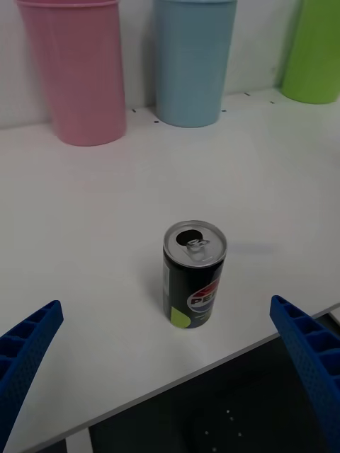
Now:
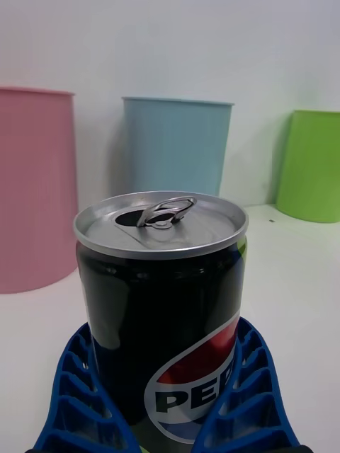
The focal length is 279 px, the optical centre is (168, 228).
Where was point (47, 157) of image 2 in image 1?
[107, 53]
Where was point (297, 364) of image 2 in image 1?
[252, 179]
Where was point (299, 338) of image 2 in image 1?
[258, 170]
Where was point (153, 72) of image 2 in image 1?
out of view
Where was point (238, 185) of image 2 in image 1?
[249, 70]
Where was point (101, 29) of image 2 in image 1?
out of view
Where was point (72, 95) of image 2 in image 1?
[118, 3]
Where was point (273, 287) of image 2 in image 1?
[254, 146]
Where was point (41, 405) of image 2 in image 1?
[121, 189]
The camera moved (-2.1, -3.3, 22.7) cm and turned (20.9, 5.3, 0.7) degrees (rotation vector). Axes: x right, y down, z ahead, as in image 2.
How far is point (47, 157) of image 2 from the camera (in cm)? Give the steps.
In image 1: (107, 53)
Lens distortion: small
Without the rotation = (107, 53) rotated by (-20.9, -5.3, -0.7) degrees = (88, 171)
Shift in x = 88 - 47 = 41 px
Pixels from centre = 88 - 168 = -80 px
Depth = (focal length * move right - pixels from centre * move ahead) / shift = (279 * (-2.1) - (-80) * 22.7) / 41 = (-585.9 - (-1816)) / 41 = 1230.1 / 41 = 30.0 cm
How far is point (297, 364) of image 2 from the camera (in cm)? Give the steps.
In image 1: (252, 179)
Lens distortion: small
Without the rotation = (252, 179) rotated by (-20.9, -5.3, -0.7) degrees = (224, 281)
Shift in y = 281 - 364 = -83 px
Pixels from centre = 281 - 228 = 53 px
Depth = (focal length * move down - pixels from centre * move ahead) / shift = (279 * (-3.3) - 53 * 22.7) / (-83) = (-920.7 - 1203.1) / (-83) = -2123.8 / (-83) = 25.6 cm
